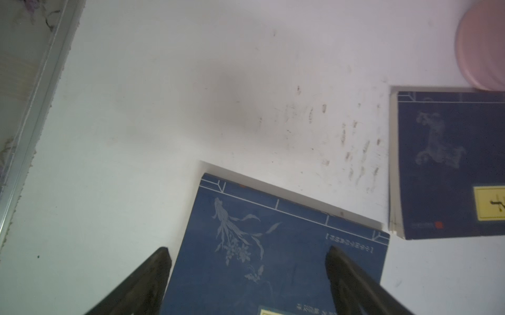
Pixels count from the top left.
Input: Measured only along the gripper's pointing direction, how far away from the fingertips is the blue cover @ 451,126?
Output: 4.1 in forward.
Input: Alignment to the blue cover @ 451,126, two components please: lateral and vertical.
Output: Roughly 7.8 in to the right and 1.3 in up.
